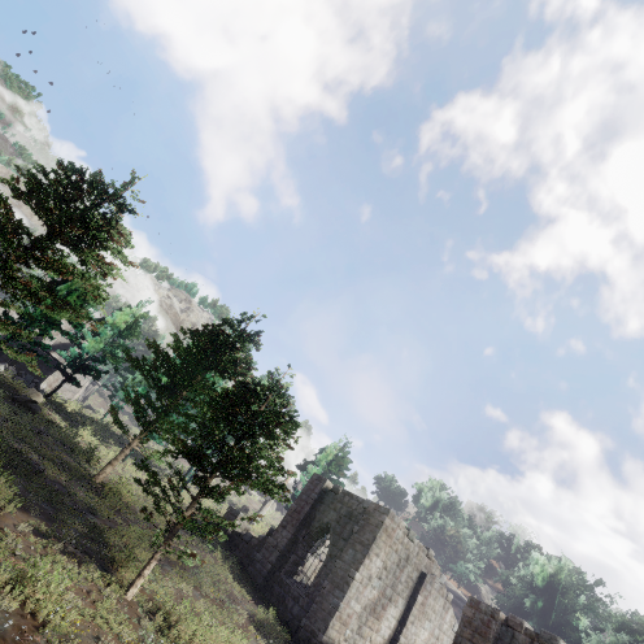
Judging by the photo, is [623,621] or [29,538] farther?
[623,621]

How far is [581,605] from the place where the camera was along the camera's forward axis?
4300 centimetres

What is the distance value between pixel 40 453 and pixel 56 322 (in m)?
12.1

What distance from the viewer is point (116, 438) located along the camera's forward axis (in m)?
36.1

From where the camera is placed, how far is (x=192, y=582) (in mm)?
15691

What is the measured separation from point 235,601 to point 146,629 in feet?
22.3

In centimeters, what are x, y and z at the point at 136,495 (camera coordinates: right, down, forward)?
(-975, 927, 2250)

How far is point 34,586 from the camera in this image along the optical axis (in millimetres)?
8900

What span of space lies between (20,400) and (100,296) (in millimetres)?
15527

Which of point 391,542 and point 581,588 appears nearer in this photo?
point 391,542

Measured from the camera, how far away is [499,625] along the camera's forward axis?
14.2m

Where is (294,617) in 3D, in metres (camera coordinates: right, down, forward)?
(-1.19, 13.33, 18.69)

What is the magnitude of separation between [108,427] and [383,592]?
28896 millimetres

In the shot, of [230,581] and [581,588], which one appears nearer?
[230,581]

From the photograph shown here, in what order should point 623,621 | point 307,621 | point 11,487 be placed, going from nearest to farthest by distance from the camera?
1. point 11,487
2. point 307,621
3. point 623,621

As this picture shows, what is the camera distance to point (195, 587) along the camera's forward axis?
615 inches

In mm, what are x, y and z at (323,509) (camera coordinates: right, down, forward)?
(185, 10074, 22164)

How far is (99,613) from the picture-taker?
33.9ft

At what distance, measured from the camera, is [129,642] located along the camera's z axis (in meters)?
10.1

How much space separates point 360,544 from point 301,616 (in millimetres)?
3924

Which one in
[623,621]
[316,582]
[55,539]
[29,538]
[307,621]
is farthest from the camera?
[623,621]

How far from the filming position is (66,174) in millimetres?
15577

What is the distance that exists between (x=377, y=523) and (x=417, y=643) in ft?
26.3
